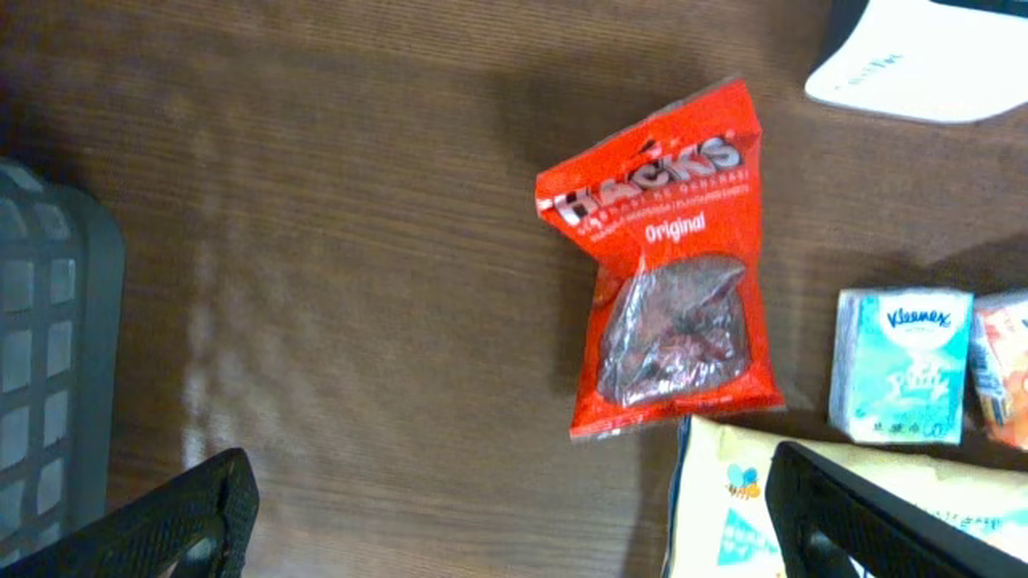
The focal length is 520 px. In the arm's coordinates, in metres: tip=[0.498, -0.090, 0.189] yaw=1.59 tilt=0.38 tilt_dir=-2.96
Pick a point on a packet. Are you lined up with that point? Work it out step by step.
Packet: at (651, 199)
Going straight down, the gripper lands at: (535, 322)
Error right in the image ≈ 0.049 m
Error up in the image ≈ 0.063 m
Image right, in the arm's axes = (cos(yaw), sin(yaw)) = (cos(1.59), sin(1.59)) = (-0.019, 1.000)
Image up, in the arm's axes = (-sin(yaw), cos(yaw)) = (-1.000, -0.019)
Move = error right × image right + error up × image up = 0.049 × (-0.019, 1.000) + 0.063 × (-1.000, -0.019) = (-0.064, 0.048) m
New position = tip + move = (0.498, -0.090) + (-0.064, 0.048) = (0.434, -0.042) m
Distance to move = √((-0.064)² + 0.048²) = 0.080 m
Lined up (within 0.02 m)? 0.080 ≥ 0.02, so no
